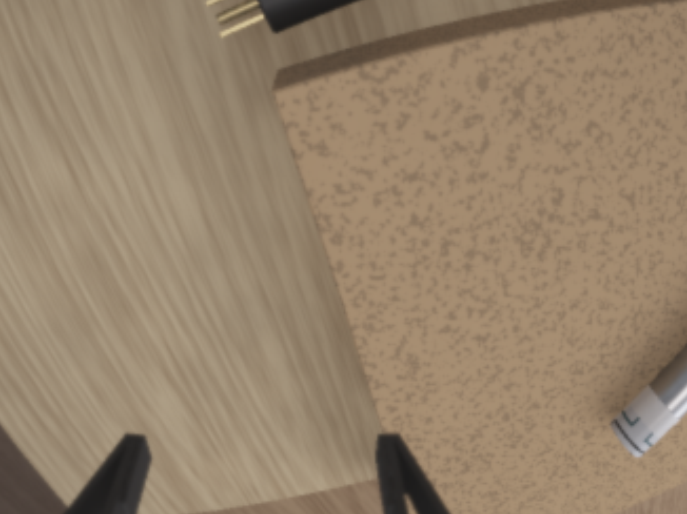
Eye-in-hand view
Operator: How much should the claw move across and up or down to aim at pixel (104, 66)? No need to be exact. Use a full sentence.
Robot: Aiming the tool tip at pixel (104, 66) without moving forward requires 7 cm left and 7 cm up.
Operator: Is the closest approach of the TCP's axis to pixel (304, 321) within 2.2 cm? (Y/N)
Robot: N
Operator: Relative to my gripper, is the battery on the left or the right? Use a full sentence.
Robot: With the gripper as reference, the battery sits to the right.
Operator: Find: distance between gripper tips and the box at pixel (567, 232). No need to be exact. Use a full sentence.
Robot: The straight-line distance between the gripper tips and the box is 12 cm.
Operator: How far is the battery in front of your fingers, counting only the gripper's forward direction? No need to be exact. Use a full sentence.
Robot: Measured along the approach axis, the fingertips are short of the battery by 5 cm.
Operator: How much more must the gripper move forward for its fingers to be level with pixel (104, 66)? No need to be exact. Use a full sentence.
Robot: The axial distance from the jaws to pixel (104, 66) is 13 cm.
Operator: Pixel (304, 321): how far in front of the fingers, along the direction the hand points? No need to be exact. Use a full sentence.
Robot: Pixel (304, 321) lies ahead of the gripper tips, along the gripper axis, by 13 cm.
